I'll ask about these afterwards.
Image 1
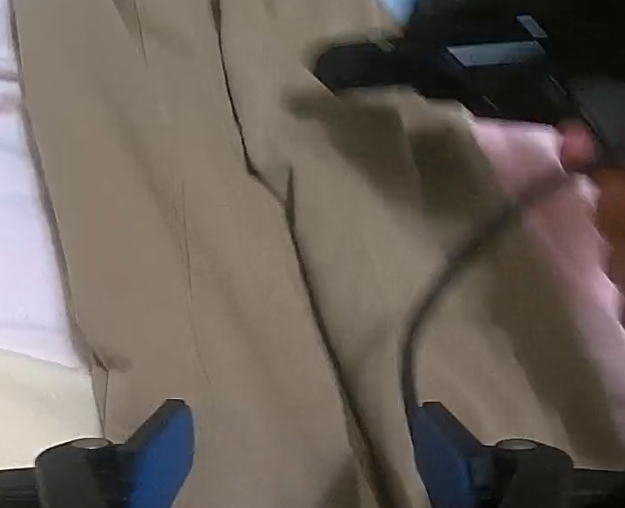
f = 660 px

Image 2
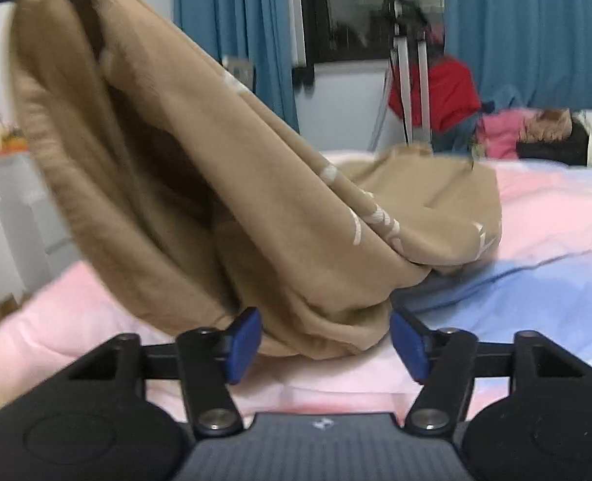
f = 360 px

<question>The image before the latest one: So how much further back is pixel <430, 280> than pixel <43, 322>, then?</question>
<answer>0.048 m</answer>
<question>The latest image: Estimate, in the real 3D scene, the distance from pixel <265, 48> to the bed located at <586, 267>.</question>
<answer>1.784 m</answer>
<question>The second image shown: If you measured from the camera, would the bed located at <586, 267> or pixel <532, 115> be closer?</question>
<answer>The bed located at <586, 267></answer>
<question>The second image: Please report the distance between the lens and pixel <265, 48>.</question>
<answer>1.685 m</answer>
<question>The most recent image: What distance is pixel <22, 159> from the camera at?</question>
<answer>0.894 m</answer>
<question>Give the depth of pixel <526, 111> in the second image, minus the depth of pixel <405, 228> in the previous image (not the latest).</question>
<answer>1.005 m</answer>
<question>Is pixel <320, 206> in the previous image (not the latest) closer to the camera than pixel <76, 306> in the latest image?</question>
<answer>Yep</answer>
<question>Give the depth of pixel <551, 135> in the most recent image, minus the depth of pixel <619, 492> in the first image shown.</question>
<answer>0.914 m</answer>
